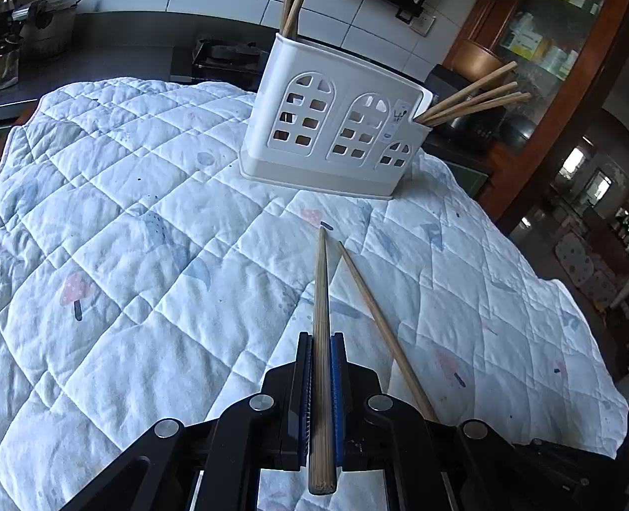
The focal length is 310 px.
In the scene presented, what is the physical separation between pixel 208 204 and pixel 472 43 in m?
1.100

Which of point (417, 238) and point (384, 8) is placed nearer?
point (417, 238)

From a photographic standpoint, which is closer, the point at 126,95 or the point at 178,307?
the point at 178,307

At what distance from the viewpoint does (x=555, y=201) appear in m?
3.664

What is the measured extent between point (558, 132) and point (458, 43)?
24.97 inches

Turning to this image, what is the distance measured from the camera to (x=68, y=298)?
0.145m

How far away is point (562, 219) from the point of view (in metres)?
3.493

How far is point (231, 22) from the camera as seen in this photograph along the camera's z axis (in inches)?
30.06

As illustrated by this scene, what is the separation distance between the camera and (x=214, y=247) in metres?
0.220

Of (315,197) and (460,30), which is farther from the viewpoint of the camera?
(460,30)

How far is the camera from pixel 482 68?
2.620ft

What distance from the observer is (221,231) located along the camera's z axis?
233 mm

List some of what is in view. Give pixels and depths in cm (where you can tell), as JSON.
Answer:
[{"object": "quilted cloth", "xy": [129, 260], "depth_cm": 18.3}, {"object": "dark counter", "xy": [84, 61]}]

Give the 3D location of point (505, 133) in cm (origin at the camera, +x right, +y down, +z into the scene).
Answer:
(78.9, -51.4, 102.7)

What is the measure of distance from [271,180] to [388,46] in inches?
44.52

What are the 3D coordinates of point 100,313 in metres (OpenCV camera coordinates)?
(-0.129, 0.034, 0.150)

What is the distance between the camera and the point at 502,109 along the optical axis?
86.3 cm

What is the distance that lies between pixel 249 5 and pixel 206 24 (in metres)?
0.155
